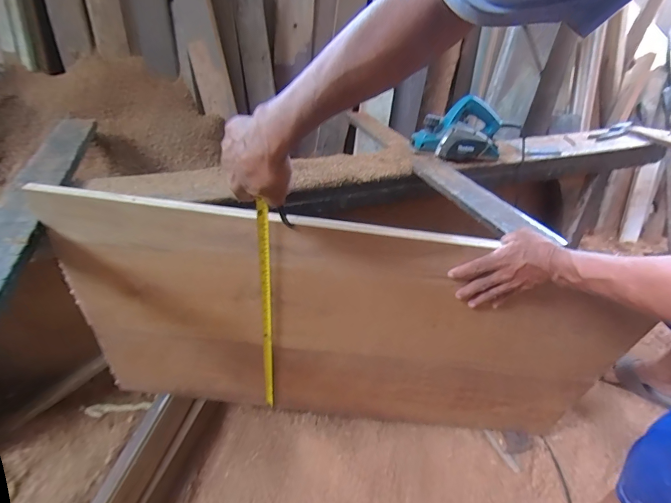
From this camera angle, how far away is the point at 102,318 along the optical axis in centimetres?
72.0

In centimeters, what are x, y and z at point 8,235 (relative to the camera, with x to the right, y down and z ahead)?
(-52.1, -2.5, 53.3)

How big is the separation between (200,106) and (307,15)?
0.592 meters

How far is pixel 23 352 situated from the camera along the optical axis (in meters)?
0.875

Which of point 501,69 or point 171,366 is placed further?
point 501,69

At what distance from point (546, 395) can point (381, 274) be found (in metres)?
0.550

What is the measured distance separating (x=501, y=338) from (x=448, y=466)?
17.84 inches

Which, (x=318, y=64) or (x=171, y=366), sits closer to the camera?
(x=318, y=64)

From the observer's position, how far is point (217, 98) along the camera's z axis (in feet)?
4.242

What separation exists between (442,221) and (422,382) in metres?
0.473

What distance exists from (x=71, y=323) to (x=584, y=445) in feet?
4.848

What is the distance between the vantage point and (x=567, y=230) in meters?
1.332

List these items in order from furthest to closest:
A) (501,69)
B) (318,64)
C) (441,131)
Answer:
1. (501,69)
2. (441,131)
3. (318,64)

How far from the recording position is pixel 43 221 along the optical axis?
577 millimetres

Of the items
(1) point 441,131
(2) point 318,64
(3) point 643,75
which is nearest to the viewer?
(2) point 318,64

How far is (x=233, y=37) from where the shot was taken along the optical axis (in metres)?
1.257

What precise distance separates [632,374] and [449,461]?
1.892ft

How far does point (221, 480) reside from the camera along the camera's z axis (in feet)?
2.936

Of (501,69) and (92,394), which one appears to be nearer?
(92,394)

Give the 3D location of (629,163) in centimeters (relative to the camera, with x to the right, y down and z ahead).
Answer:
(106.9, -31.9, 123.4)

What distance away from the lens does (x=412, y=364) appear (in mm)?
773

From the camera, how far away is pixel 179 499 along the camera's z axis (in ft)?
2.772

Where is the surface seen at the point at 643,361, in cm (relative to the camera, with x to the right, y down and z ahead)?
(84.4, 30.2, 93.0)
